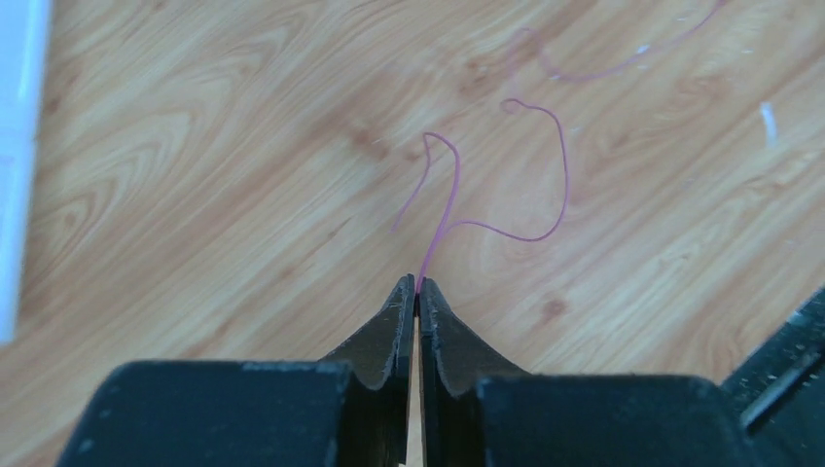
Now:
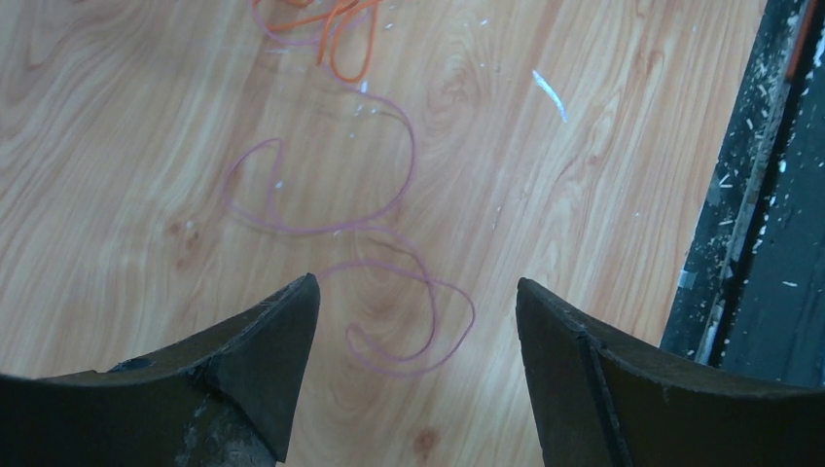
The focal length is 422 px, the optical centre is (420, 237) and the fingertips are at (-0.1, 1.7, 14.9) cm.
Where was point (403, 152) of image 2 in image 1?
[646, 104]
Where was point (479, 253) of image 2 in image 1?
[662, 200]
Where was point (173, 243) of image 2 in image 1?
[466, 74]
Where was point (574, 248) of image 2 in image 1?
[730, 238]
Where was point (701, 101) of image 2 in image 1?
out of view
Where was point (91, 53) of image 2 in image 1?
out of view
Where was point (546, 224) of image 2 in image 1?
[719, 209]
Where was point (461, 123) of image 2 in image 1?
[695, 108]
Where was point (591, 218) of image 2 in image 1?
[753, 224]
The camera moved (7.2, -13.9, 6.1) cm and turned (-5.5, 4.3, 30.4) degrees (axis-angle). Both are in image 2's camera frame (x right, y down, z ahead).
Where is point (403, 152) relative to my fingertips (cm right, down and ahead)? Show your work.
Match in image 1: (646, 104)
Lens distortion: small
Corrected for the turn = (646, 104) rotated by (5.5, -4.3, -30.4) degrees = (509, -27)
Shift in y = -27 − 152 = -179 px
Pixels from centre = -27 − 237 = -264 px
Depth = (focal length × move down − pixels from centre × move ahead) ÷ shift = (422 × (-13.9) − (-264) × 6.1) ÷ (-179) = (-5865.8 − (-1610.4)) ÷ (-179) = -4255.4 ÷ (-179) = 23.8 cm
Right of the camera = (x − centre x) × depth ÷ focal length = (403 − 420) × 23.8 ÷ 422 = -1.0 cm
Down from the camera = (y − centre y) × depth ÷ focal length = (152 − 237) × 23.8 ÷ 422 = -4.8 cm
Offset = (right, down, depth) − fingertips = (-1.0, -4.8, 23.8) − (-0.1, 1.7, 14.9) = (-0.9, -6.5, 8.9) cm
Between the fingers? no
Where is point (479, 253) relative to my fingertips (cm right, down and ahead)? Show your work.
Match in image 1: (662, 200)
Lens distortion: small
Corrected for the turn = (662, 200) rotated by (5.5, -4.3, -30.4) degrees = (568, 54)
Shift in y = 54 − 253 = -199 px
Pixels from centre = 54 − 237 = -183 px
Depth = (focal length × move down − pixels from centre × move ahead) ÷ shift = (422 × (-13.9) − (-183) × 6.1) ÷ (-199) = (-5865.8 − (-1116.3)) ÷ (-199) = -4749.5 ÷ (-199) = 23.9 cm
Right of the camera = (x − centre x) × depth ÷ focal length = (479 − 420) × 23.9 ÷ 422 = 3.3 cm
Down from the camera = (y − centre y) × depth ÷ focal length = (253 − 237) × 23.9 ÷ 422 = 0.9 cm
Offset = (right, down, depth) − fingertips = (3.3, 0.9, 23.9) − (-0.1, 1.7, 14.9) = (3.4, -0.8, 9.0) cm
Between the fingers? no
